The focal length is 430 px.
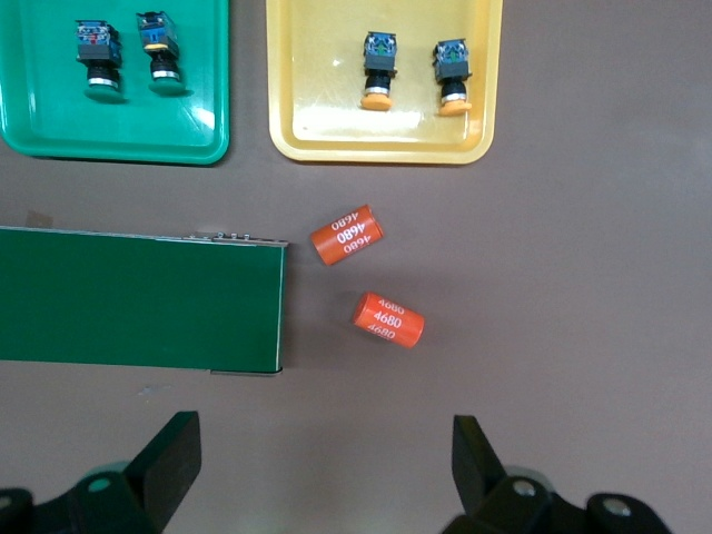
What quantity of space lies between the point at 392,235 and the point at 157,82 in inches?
12.81

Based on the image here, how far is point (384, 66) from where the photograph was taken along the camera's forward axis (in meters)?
0.486

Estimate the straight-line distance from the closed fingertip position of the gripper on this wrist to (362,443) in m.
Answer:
0.484

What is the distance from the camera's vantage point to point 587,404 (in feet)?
2.037

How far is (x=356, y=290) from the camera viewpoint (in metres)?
0.569

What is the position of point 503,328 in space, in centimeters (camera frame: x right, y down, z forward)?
(19.9, 8.2, 59.1)

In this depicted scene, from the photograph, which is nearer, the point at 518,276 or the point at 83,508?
the point at 83,508

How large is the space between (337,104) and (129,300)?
0.333m

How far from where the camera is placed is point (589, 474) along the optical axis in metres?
0.644

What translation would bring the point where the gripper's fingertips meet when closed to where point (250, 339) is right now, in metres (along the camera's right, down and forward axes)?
(-0.115, 0.023, 0.337)

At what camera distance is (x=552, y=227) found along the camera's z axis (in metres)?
0.568

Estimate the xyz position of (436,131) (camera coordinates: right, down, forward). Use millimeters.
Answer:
(97, -171, 537)

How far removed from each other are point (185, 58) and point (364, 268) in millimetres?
331

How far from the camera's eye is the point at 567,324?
59.5cm

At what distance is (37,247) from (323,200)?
321mm

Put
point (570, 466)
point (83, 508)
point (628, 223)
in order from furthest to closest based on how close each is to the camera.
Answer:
1. point (570, 466)
2. point (628, 223)
3. point (83, 508)

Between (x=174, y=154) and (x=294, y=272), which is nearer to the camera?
(x=174, y=154)

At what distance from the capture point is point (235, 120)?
1.697 ft

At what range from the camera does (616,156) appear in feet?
1.822

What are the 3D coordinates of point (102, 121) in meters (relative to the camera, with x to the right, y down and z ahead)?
(-0.305, -0.175, 0.508)

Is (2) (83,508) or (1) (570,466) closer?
(2) (83,508)

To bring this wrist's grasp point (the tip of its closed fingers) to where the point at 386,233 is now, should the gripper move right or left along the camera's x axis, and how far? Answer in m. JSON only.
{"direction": "right", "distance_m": 0.047}

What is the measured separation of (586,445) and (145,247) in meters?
0.661

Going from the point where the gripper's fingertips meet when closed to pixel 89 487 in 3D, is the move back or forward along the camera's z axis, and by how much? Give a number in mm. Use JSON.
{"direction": "back", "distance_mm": 61}

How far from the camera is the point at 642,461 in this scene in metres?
0.645

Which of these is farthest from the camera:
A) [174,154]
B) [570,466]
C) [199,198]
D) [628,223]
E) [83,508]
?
[570,466]

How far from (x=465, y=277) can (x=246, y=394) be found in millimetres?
335
